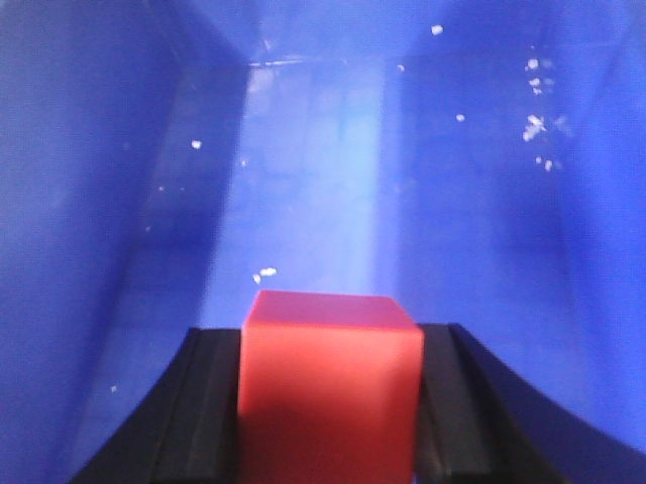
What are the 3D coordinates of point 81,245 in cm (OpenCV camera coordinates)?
(-15.9, 1.3, 33.2)

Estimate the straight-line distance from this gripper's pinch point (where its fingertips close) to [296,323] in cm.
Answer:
3.4

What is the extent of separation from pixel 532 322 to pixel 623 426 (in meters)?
0.073

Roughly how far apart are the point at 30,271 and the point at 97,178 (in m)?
0.082

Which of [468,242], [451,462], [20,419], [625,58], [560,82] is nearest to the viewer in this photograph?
[451,462]

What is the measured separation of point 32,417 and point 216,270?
0.140 metres

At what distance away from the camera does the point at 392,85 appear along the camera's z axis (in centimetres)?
42.1

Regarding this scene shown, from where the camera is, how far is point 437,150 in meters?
0.383

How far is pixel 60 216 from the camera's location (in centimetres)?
31.3

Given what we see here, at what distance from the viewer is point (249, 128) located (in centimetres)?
42.5

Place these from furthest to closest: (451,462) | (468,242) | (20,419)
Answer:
(468,242) > (20,419) > (451,462)

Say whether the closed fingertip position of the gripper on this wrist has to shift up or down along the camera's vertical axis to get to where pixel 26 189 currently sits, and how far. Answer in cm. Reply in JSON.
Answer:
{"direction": "up", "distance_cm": 5.1}

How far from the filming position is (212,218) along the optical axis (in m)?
0.387

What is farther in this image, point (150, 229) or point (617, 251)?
point (150, 229)

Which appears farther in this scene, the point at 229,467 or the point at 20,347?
the point at 20,347

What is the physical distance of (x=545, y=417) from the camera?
0.075m

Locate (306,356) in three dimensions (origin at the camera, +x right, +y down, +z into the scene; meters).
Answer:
(-0.003, 0.023, 0.090)

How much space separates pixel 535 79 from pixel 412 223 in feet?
0.527

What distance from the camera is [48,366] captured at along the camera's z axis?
303mm

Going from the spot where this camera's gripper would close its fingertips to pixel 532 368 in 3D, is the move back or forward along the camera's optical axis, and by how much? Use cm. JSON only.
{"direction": "forward", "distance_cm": 17.7}

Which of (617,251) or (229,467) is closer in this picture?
(229,467)

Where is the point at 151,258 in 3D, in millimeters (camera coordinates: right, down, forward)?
(-128, 25, 378)

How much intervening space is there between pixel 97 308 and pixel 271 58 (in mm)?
256

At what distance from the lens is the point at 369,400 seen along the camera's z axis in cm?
9.1

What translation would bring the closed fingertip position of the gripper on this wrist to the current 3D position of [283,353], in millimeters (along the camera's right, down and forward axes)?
(-7, -7, -31)

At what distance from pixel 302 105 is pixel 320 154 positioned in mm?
56

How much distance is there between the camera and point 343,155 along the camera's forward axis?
395 millimetres
